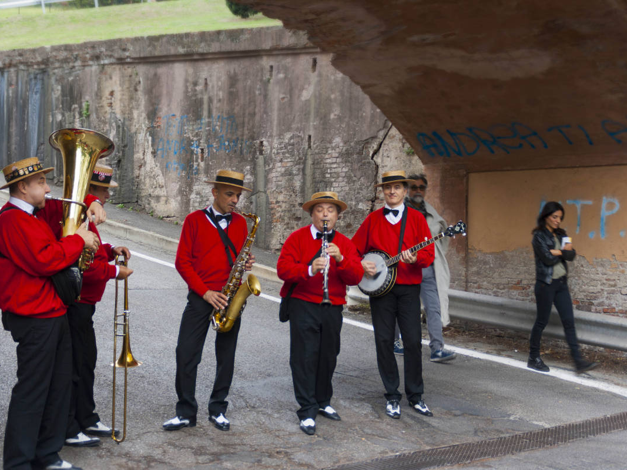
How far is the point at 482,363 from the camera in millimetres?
7638

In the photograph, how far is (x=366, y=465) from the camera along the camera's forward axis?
15.5 ft

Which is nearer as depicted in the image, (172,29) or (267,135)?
(267,135)

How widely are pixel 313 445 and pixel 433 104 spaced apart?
16.0 feet

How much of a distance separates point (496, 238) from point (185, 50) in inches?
356

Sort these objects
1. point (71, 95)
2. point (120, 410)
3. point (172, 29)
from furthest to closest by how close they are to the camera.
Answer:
point (172, 29) > point (71, 95) > point (120, 410)

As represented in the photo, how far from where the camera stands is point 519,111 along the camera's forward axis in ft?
26.8

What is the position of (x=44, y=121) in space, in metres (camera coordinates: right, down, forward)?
(-6.89, -2.89, 18.57)

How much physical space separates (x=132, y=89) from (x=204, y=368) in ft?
37.4

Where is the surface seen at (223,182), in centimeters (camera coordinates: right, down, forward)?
(-68, -39, 547)

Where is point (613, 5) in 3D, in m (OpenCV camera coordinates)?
(2.45, -1.87, 5.98)

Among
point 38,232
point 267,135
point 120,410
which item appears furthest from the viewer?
point 267,135

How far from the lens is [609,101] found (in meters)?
7.43

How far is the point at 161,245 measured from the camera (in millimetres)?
13970

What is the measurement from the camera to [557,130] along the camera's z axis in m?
8.18

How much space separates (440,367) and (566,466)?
2633 millimetres

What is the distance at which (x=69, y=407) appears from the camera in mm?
4574

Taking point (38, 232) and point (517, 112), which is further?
point (517, 112)

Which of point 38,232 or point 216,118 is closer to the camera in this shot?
point 38,232

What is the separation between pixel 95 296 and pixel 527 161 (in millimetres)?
5727

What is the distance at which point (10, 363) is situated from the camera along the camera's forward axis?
640 centimetres

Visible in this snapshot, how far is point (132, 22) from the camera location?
29.0 m

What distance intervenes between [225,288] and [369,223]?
1.53 m
